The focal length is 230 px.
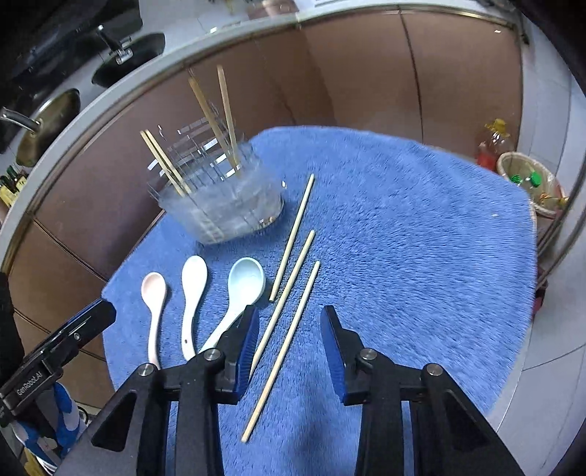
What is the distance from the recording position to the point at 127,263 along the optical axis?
1.325ft

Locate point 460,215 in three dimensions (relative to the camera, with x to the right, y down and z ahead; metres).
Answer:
(0.192, -0.045, 0.198)

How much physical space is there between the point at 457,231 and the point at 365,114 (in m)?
0.963

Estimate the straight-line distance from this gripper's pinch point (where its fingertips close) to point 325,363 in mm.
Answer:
78

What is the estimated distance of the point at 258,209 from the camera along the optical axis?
26.0 cm

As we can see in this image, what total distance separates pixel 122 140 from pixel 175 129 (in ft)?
0.507

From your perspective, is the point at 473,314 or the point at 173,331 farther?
the point at 173,331

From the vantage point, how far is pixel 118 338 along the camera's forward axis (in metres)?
0.285

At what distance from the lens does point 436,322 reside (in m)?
0.156

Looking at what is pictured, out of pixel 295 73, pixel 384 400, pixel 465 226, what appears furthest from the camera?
pixel 295 73

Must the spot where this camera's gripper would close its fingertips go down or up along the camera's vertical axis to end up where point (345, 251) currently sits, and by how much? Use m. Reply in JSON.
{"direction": "up", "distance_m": 0.040}

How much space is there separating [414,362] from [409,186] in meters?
0.205

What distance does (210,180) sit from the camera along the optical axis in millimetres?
215

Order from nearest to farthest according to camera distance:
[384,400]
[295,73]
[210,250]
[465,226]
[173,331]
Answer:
1. [384,400]
2. [465,226]
3. [173,331]
4. [210,250]
5. [295,73]

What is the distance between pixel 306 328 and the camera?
0.200 meters

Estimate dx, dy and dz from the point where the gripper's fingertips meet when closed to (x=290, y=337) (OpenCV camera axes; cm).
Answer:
(0.0, 3.9, 6.8)

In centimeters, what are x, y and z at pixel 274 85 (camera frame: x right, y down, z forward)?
(-5.8, -62.8, 66.3)

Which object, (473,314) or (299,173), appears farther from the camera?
(299,173)

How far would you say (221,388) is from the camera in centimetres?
6.4

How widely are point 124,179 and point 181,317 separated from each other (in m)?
0.427

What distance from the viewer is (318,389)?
0.163 m

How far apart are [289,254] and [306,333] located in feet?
0.307

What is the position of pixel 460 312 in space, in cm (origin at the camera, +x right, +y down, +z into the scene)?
(14.9, 5.0, 15.0)

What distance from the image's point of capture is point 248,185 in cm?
23.5

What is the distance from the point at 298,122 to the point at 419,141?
0.562m

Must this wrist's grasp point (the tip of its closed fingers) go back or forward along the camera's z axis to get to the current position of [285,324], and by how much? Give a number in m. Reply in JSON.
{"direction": "forward", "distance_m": 0.079}
